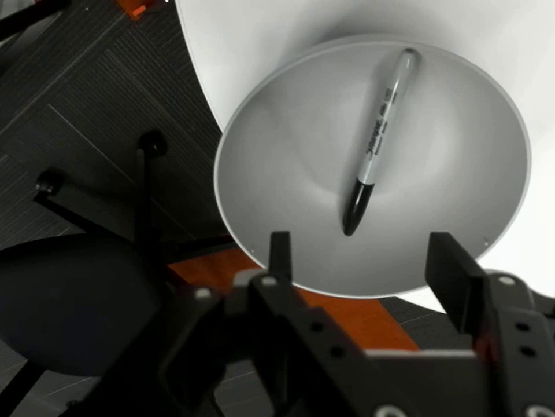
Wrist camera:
### is point x=179, y=81 closer than 0.8 m to the camera
Options: Yes | No
No

### How far from the camera would you say point x=210, y=223 is?
Options: 0.86 m | 1.30 m
1.30 m

### What's the distance from my viewpoint to point x=119, y=143?
Options: 0.64 m | 2.11 m | 1.16 m | 0.35 m
1.16 m

### If I'm looking through this camera, how far away is point x=400, y=275?
Options: 0.51 m | 0.28 m
0.28 m

### Looking at this photo, what's the depth of point x=261, y=387?
Options: 5.20 m | 3.10 m | 8.74 m | 1.84 m
1.84 m

### How far from the camera would you say point x=68, y=225 is?
Options: 1.37 m | 2.45 m | 7.75 m | 4.35 m
1.37 m

### how far away is point x=92, y=40 from the camera in this shot
Options: 0.46 m | 2.17 m | 1.00 m | 4.72 m
1.00 m

### how far away is point x=179, y=81 from point x=119, y=143
Options: 0.18 m | 0.27 m
0.27 m

